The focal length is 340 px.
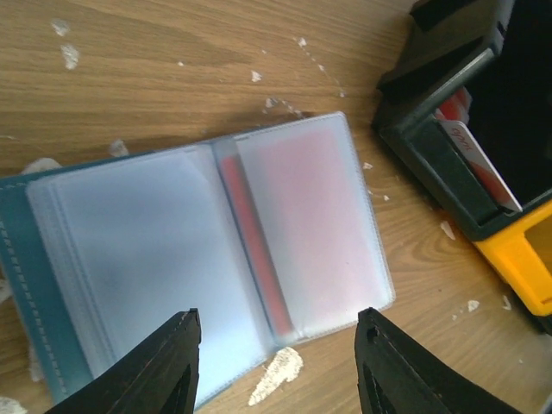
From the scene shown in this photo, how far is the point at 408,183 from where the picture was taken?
0.246 metres

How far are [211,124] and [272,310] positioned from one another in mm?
89

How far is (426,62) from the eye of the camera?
19.7cm

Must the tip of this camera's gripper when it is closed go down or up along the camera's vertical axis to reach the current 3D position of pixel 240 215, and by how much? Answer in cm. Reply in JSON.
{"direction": "up", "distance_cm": 3.2}

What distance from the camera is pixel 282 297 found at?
150 mm

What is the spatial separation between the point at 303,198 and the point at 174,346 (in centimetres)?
9.1

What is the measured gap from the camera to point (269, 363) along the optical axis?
0.161 metres

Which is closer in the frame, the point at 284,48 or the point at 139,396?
the point at 139,396

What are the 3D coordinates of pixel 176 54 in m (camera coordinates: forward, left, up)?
(0.151, 0.044, 0.070)

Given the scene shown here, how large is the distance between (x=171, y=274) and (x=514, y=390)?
34.9 cm

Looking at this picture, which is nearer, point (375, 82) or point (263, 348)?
point (263, 348)

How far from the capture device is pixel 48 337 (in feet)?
0.348

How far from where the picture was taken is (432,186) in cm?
21.1

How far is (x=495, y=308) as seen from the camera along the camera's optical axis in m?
0.306

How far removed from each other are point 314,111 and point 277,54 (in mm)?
38

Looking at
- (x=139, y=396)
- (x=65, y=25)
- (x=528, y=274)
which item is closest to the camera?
(x=139, y=396)

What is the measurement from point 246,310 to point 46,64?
0.396ft

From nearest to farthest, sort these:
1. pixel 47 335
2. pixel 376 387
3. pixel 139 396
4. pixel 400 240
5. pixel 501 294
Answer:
pixel 139 396 < pixel 376 387 < pixel 47 335 < pixel 400 240 < pixel 501 294

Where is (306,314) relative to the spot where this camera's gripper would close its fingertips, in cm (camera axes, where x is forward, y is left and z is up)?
(5.7, -1.4, -1.3)

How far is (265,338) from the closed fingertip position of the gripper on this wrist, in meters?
0.056

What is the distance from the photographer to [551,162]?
227 mm

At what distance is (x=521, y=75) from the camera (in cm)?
28.1

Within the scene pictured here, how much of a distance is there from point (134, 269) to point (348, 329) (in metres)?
0.129

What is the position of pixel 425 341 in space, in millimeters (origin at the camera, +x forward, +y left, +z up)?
(238, -107, -92)

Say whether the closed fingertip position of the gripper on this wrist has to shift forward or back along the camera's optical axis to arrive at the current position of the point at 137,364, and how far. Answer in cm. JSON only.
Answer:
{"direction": "back", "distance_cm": 3.0}

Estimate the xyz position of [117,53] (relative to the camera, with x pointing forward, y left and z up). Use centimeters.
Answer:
(13.7, 6.4, 6.4)
